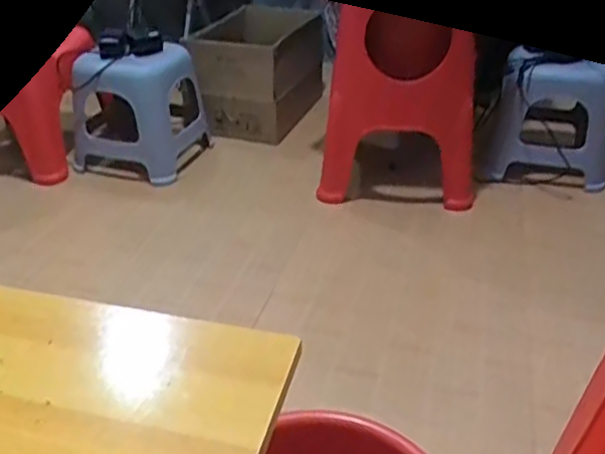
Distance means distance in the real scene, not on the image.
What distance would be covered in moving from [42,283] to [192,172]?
0.56m

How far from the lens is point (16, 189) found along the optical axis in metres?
1.65

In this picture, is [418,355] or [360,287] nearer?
[418,355]

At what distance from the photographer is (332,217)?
5.125 feet

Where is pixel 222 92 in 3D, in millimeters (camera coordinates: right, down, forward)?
(-225, -378, 1804)

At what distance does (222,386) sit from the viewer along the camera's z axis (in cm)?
40.3

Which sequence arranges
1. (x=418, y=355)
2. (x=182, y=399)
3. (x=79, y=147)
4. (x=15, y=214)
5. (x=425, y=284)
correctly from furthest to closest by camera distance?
(x=79, y=147) > (x=15, y=214) > (x=425, y=284) > (x=418, y=355) > (x=182, y=399)

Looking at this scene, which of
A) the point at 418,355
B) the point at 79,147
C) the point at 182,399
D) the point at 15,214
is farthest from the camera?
the point at 79,147

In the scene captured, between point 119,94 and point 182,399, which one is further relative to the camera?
point 119,94

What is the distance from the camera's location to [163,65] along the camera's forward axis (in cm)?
163.3

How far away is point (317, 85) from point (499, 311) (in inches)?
44.12

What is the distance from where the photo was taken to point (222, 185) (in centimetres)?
175.6

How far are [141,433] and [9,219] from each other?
1311 millimetres

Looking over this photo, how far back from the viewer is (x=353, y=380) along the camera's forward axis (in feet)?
3.65

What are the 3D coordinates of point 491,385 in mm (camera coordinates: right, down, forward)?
(318, 265, 1072)

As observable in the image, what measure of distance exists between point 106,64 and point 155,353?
4.369 feet

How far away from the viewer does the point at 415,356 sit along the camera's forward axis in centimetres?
119.0

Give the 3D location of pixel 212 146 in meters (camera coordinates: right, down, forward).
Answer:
(-0.263, -0.236, 1.868)

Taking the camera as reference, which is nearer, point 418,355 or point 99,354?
point 99,354

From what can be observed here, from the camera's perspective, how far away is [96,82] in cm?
163.2

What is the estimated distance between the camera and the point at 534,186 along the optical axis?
1.66 meters

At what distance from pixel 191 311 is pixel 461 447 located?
0.57 metres

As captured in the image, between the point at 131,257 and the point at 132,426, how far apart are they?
1.08 meters
